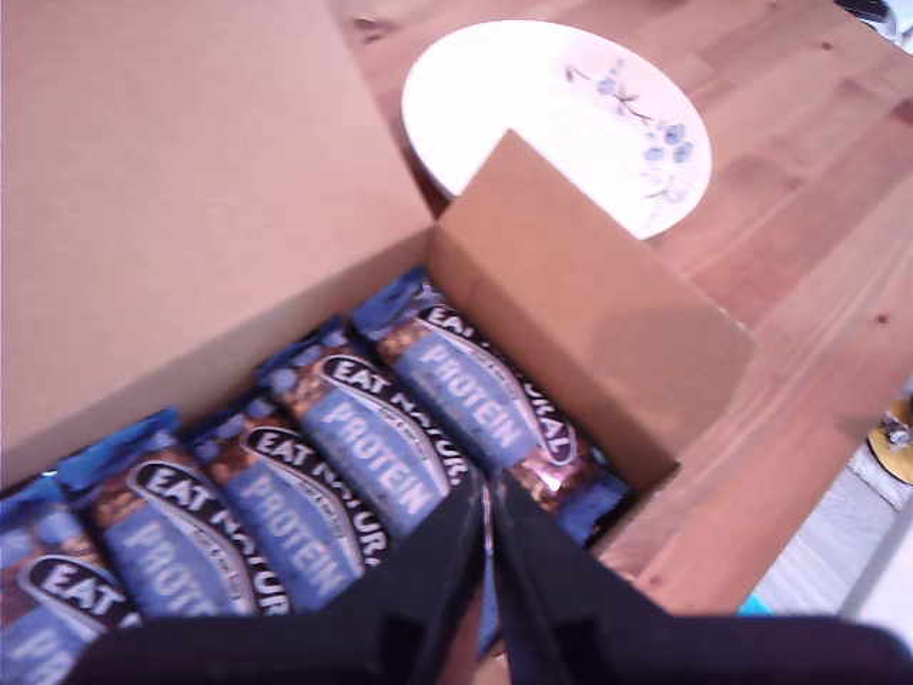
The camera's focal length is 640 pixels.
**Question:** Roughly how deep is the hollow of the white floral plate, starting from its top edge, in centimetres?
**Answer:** 3.0

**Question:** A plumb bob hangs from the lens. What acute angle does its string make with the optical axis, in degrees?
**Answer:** 32

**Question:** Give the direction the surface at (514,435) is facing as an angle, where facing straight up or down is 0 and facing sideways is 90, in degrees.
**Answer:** 8

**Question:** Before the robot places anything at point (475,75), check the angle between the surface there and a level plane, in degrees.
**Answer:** 39

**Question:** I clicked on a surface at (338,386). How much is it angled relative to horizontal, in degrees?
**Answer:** 6

